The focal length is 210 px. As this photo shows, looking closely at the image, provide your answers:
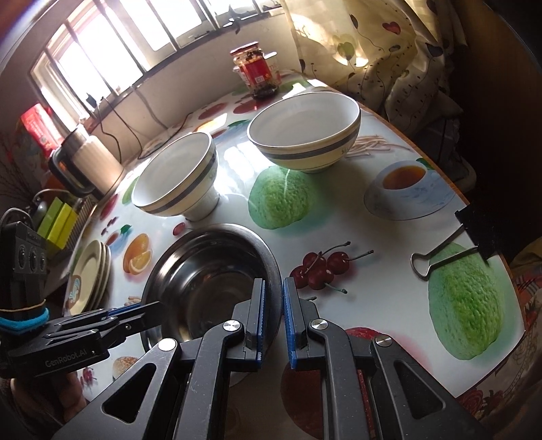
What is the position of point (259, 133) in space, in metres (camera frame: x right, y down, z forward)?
(-0.011, -0.100, 0.200)

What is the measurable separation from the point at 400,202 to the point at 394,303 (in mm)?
89

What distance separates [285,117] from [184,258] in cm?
18.2

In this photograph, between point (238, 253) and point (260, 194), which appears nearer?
point (238, 253)

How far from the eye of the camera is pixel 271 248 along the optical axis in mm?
182

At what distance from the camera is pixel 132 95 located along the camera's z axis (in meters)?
0.491

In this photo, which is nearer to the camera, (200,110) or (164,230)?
(164,230)

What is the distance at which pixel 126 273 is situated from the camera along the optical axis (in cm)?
24.6

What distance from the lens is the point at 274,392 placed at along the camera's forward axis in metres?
0.113

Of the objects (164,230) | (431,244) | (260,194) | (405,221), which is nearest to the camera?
(431,244)

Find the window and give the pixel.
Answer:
(102, 58)

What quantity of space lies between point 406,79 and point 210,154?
481 millimetres

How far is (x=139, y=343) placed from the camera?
174 millimetres

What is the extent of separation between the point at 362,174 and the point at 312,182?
0.052 metres

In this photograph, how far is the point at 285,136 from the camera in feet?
0.698

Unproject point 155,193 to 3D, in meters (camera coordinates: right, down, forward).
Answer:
(-0.138, -0.043, 0.219)

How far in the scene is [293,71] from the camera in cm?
48.3

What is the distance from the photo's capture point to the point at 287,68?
0.522 m
